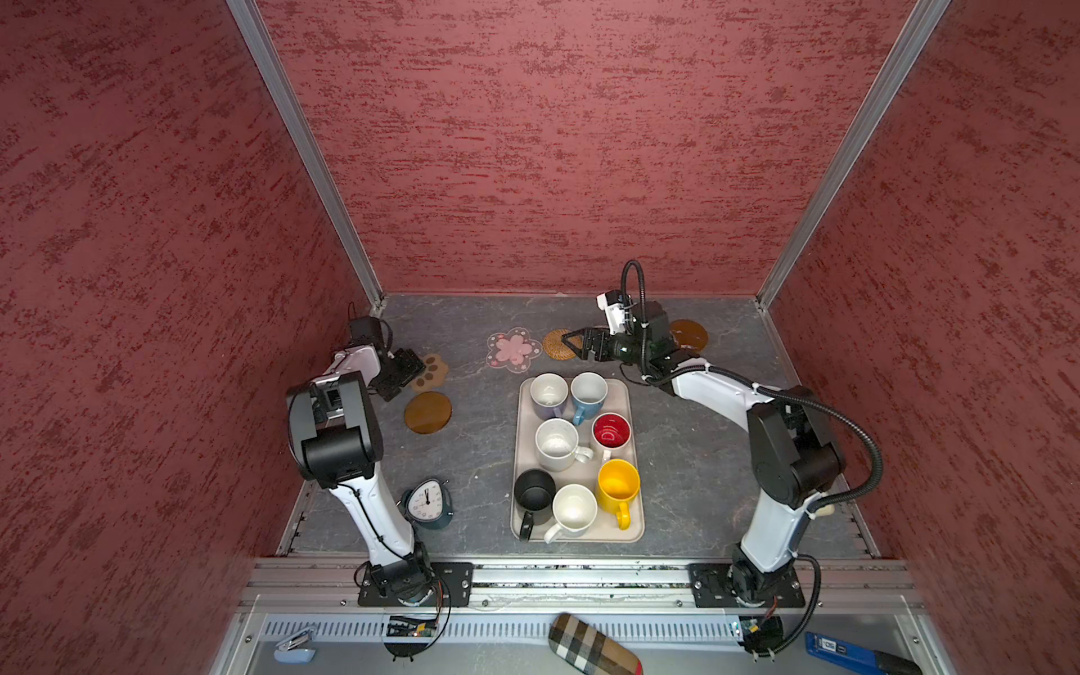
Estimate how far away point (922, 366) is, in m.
0.740
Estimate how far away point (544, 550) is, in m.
0.801
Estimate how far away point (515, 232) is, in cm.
108.9
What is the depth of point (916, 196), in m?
0.755
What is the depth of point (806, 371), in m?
1.078
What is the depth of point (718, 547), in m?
0.805
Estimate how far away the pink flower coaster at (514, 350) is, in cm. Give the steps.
Edges: (486, 350), (542, 350)
True size ≈ 15.2 cm
Size in pixels = 542 − 486 = 56 px
Focal length ≈ 410 px
Distance = focal length × true size ÷ size in pixels = 410 × 15.2 ÷ 56 = 111.3 cm
